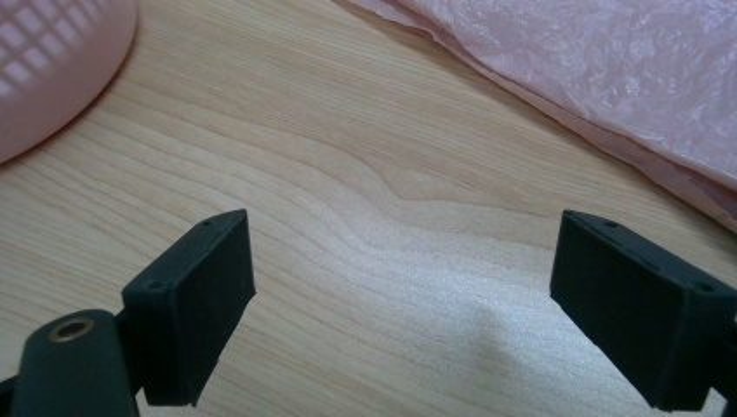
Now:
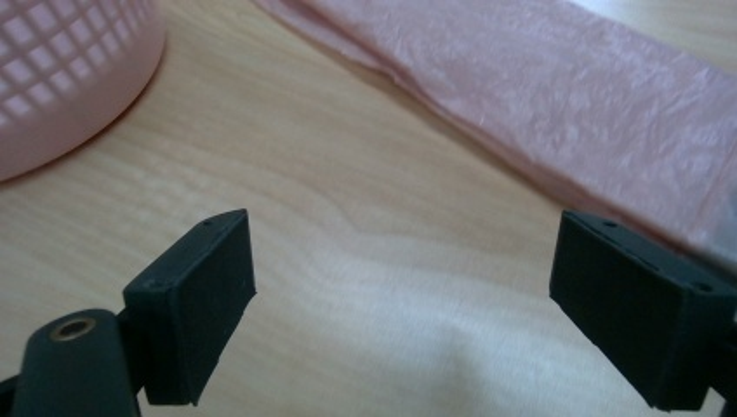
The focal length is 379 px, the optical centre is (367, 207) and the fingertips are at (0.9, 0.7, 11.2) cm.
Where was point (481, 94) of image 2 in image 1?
[528, 48]
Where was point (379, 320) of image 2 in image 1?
[423, 286]
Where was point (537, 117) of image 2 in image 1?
[593, 70]
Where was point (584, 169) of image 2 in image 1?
[647, 124]
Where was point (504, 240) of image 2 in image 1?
[555, 204]
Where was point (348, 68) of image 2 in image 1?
[383, 29]
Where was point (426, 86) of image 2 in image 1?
[468, 43]
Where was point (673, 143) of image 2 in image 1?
out of view
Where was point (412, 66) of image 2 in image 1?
[453, 23]
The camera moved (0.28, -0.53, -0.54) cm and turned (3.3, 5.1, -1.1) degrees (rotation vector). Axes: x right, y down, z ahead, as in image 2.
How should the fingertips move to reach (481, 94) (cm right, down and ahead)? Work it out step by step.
Same point in image 1: (528, 48)
Lens distortion: small
Corrected for the turn = (528, 48) rotated by (-3.3, -5.1, 1.1) degrees = (489, 80)
Disparity in y = 80 − 94 = -14 px
Pixels from centre = 80 − 207 = -127 px
Depth = (focal length × move down − pixels from centre × move ahead) ÷ disparity = (379 × (-0.53) − (-127) × (-0.54)) ÷ (-14) = (-200.87 − 68.58) ÷ (-14) = -269.45 ÷ (-14) = 19.2 cm
Right of the camera = (x − centre x) × depth ÷ focal length = (481 − 367) × 19.2 ÷ 379 = 5.8 cm
Down from the camera = (y − centre y) × depth ÷ focal length = (94 − 207) × 19.2 ÷ 379 = -5.7 cm
Offset = (right, down, depth) − fingertips = (5.8, -5.7, 19.2) − (0.9, 0.7, 11.2) = (4.9, -6.4, 8.0) cm
Would closing now pinch that exact spot? no
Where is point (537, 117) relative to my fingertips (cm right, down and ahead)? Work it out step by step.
Same point in image 1: (593, 70)
Lens distortion: small
Corrected for the turn = (593, 70) rotated by (-3.3, -5.1, 1.1) degrees = (548, 104)
Disparity in y = 104 − 117 = -13 px
Pixels from centre = 104 − 207 = -103 px
Depth = (focal length × move down − pixels from centre × move ahead) ÷ disparity = (379 × (-0.53) − (-103) × (-0.54)) ÷ (-13) = (-200.87 − 55.62) ÷ (-13) = -256.49 ÷ (-13) = 19.7 cm
Right of the camera ≈ 9.0 cm
Down from the camera ≈ -4.8 cm
Offset = (right, down, depth) − fingertips = (9.0, -4.8, 19.7) − (0.9, 0.7, 11.2) = (8.1, -5.5, 8.5) cm
Would closing now pinch that exact spot? no
